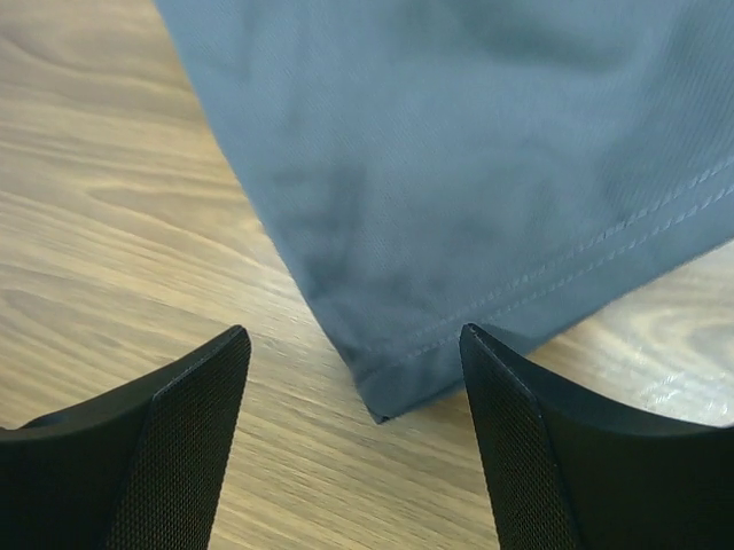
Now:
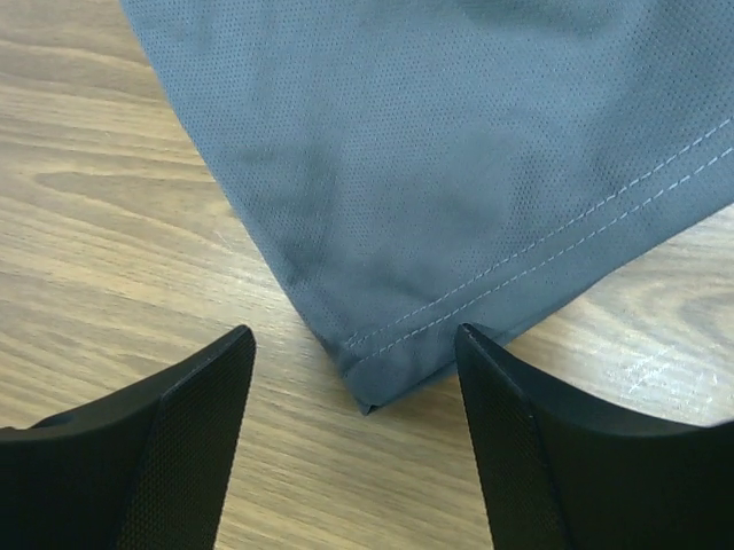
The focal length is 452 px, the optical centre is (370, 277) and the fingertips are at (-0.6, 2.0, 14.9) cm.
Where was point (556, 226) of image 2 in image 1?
[567, 251]
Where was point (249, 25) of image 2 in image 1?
[284, 58]
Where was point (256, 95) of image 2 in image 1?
[287, 122]
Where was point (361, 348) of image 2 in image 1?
[375, 361]
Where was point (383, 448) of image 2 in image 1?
[397, 458]
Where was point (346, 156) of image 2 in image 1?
[370, 180]
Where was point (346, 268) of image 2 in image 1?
[365, 285]
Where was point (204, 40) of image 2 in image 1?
[243, 70]
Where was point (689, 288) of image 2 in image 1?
[699, 317]
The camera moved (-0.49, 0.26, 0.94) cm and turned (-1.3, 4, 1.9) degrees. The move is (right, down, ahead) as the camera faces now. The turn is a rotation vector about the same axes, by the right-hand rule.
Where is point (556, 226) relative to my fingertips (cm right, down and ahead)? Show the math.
In image 1: (567, 251)
Lens distortion: small
Without the rotation = (567, 251) rotated by (1.3, -4, -1.9) degrees = (530, 236)
Disparity in x = 530 − 556 = -26 px
Pixels from centre = 530 − 370 = 160 px
Depth = (focal length × move right − pixels from centre × move ahead) / disparity = (452 × (-0.49) − 160 × 0.94) / (-26) = (-221.48 − 150.4) / (-26) = -371.88 / (-26) = 14.3 cm
Right of the camera = (x − centre x) × depth / focal length = (556 − 370) × 14.3 / 452 = 5.9 cm
Down from the camera = (y − centre y) × depth / focal length = (226 − 277) × 14.3 / 452 = -1.6 cm
From the fingertips = (right, down, depth) − fingertips = (5.9, -1.6, 14.3) − (-0.6, 2.0, 14.9) = (6.5, -3.6, -0.6) cm
Is that point where the fingertips would close? no
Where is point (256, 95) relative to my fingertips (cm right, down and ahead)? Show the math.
In image 1: (287, 122)
Lens distortion: small, but the shift is too small to rely on once the turn is undone
Depth by eye ≈ 15.6 cm
Right of the camera = (x − centre x) × depth / focal length = (256 − 370) × 15.6 / 452 = -3.9 cm
Down from the camera = (y − centre y) × depth / focal length = (95 − 277) × 15.6 / 452 = -6.3 cm
From the fingertips = (right, down, depth) − fingertips = (-3.9, -6.3, 15.6) − (-0.6, 2.0, 14.9) = (-3.3, -8.3, 0.7) cm
Is that point where the fingertips would close? no
